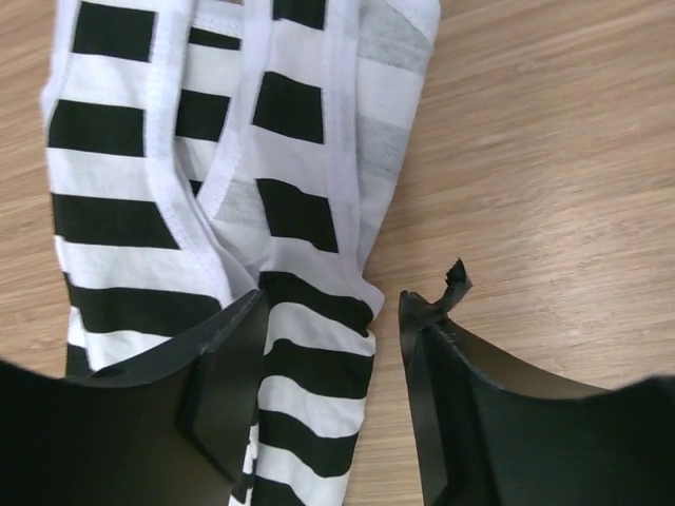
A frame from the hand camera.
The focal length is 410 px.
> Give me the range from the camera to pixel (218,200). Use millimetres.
173
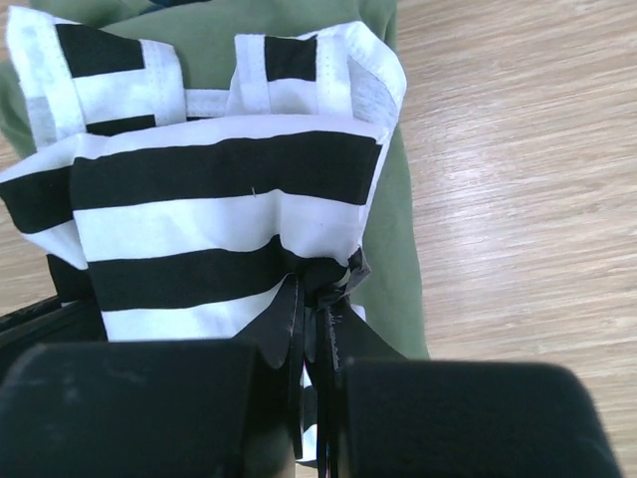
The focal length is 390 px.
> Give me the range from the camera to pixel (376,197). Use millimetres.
187
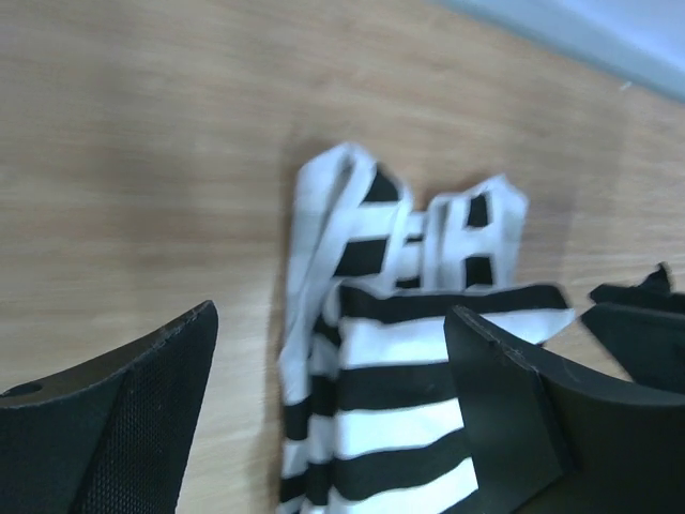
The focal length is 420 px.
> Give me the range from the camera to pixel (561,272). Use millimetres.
308
